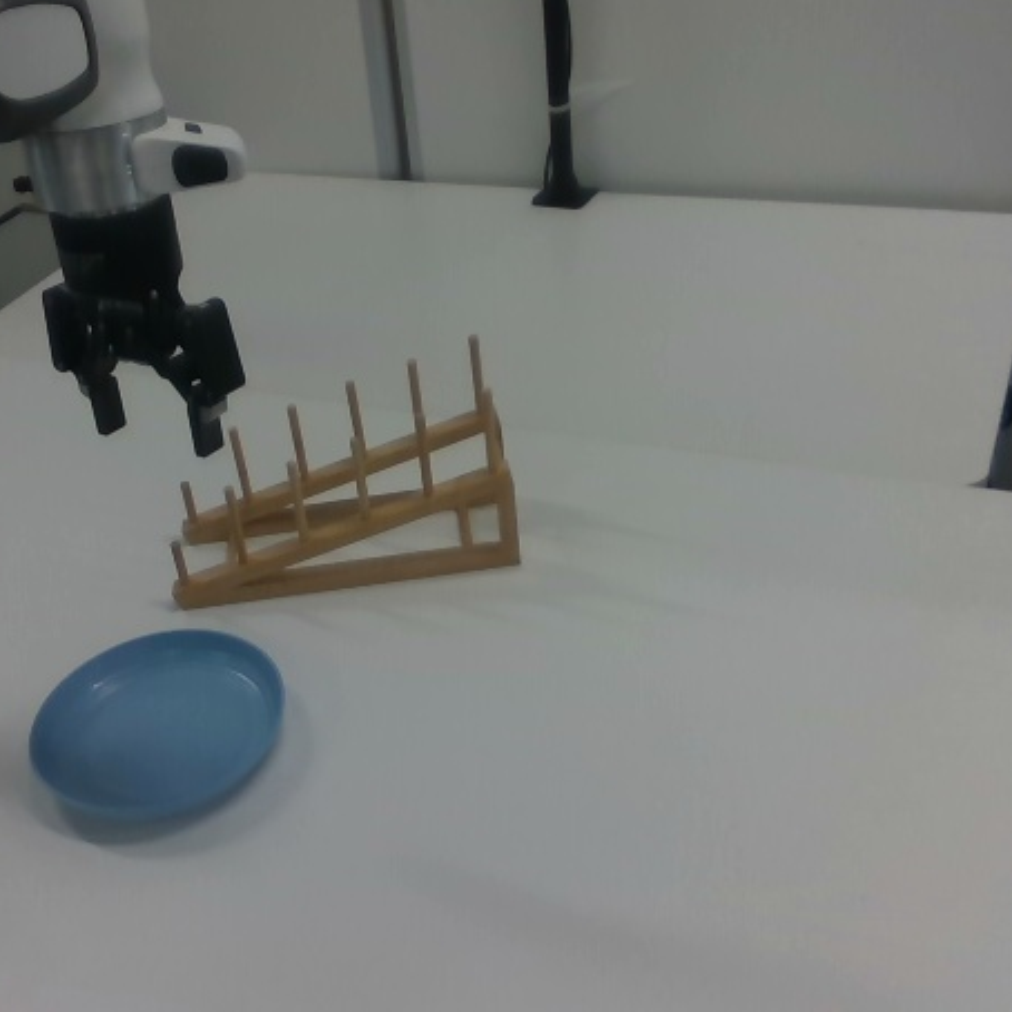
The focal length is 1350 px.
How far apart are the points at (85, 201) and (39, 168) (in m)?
0.034
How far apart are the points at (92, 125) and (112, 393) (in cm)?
20.6
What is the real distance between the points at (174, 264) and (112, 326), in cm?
6.2
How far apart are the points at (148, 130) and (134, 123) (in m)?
0.010
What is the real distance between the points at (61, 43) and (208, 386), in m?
0.221
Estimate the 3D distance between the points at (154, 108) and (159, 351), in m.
0.147
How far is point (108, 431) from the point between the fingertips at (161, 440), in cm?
4.4
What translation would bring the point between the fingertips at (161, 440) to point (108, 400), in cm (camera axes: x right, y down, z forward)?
-3.9, -2.8, 1.4
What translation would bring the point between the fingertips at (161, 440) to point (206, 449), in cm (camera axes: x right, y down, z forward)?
3.4, 0.7, -3.6
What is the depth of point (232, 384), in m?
0.844
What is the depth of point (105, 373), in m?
0.916
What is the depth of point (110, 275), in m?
0.816
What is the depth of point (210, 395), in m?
0.836
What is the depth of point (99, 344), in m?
0.873
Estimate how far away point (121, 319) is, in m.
0.858
